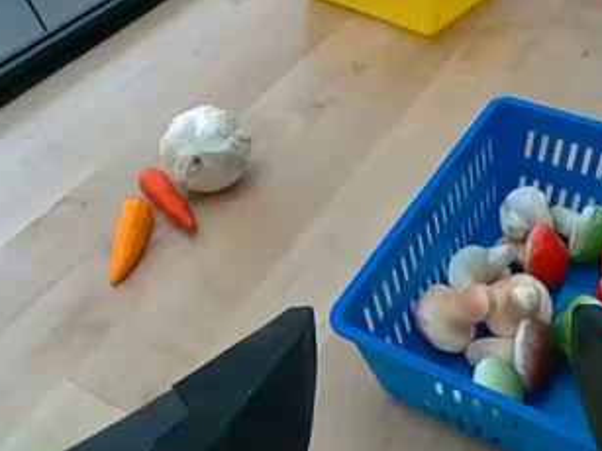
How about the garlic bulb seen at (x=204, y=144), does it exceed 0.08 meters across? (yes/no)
No
